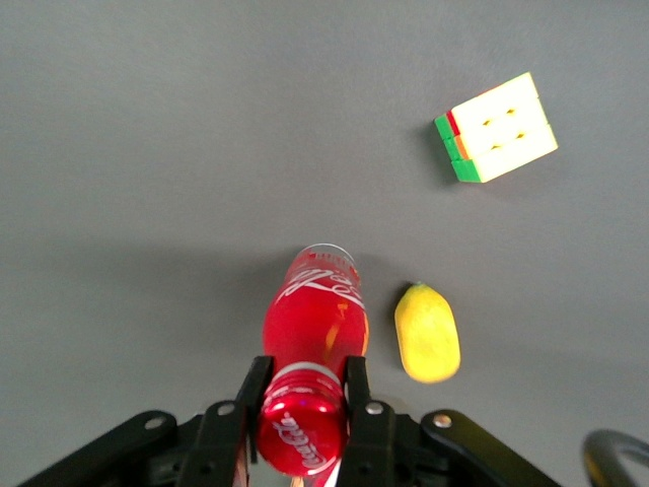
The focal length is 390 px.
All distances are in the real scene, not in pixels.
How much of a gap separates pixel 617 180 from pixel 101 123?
43.8 centimetres

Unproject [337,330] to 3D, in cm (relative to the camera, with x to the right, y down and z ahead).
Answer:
(0.3, 3.6, 16.3)

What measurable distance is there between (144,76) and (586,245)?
40.2 centimetres

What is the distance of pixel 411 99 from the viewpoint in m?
0.319

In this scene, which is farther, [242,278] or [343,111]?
[242,278]

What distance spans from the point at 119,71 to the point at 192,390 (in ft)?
0.949

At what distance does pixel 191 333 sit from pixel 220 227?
0.104 m

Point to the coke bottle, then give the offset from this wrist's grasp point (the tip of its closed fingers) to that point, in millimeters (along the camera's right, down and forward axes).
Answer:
(316, 323), offset (5, -20, 9)

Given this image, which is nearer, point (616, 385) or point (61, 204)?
point (61, 204)

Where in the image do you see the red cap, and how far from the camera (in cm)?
[299,433], 11.2 cm

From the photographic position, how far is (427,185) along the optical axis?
0.331 metres

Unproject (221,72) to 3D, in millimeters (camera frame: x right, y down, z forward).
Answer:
(-88, -140, 317)

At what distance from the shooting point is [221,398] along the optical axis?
0.372 metres

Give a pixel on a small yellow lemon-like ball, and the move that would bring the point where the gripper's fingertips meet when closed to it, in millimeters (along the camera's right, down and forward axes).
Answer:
(427, 332), offset (87, 16, 152)

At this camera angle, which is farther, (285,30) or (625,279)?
(625,279)

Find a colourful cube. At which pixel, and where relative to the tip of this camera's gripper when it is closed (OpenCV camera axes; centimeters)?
(496, 126), offset (12.5, -13.5, 11.4)

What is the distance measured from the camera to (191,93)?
32.1cm

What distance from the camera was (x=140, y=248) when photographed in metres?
0.346

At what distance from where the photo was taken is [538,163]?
326 millimetres

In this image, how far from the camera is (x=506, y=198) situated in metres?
0.332

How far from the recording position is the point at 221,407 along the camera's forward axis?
110 millimetres
